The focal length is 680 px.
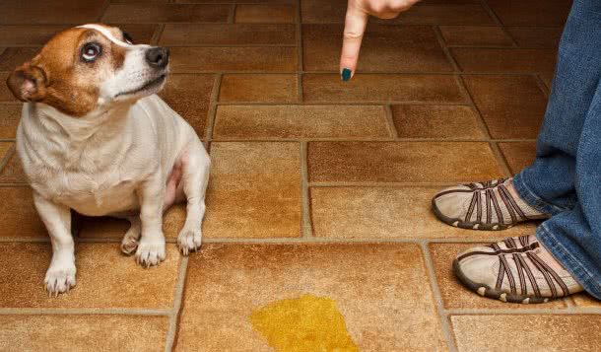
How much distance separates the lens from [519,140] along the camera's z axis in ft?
8.38

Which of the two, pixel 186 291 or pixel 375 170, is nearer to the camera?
pixel 186 291

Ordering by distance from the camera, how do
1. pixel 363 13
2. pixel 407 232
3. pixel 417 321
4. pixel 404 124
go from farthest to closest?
pixel 404 124 > pixel 407 232 > pixel 417 321 > pixel 363 13

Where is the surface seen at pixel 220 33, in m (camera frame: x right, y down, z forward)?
(-0.41, -0.73, 3.49)

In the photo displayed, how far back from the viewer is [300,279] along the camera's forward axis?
1848 mm

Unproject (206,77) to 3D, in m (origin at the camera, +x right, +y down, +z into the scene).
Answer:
(-0.42, -0.44, 3.01)

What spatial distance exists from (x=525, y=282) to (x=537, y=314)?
0.27 feet

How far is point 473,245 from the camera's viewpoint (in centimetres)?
199

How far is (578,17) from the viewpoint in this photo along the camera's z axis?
1694mm

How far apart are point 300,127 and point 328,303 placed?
1.01 metres

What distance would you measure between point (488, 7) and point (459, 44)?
0.64m

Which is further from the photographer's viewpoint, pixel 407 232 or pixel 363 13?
pixel 407 232

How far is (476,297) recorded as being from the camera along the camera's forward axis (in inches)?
70.7

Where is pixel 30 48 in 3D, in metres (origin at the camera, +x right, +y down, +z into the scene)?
(-1.29, -0.61, 3.26)

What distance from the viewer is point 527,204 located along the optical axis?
6.61 feet

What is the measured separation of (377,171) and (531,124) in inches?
29.1

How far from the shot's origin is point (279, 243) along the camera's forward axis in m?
1.99

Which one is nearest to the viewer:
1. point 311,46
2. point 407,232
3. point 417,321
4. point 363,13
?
point 363,13

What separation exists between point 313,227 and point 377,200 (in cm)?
26

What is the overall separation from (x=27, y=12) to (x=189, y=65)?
3.95ft

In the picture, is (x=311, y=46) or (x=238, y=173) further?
(x=311, y=46)

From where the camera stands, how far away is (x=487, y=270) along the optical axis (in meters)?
1.79

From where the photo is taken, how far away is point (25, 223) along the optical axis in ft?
6.79
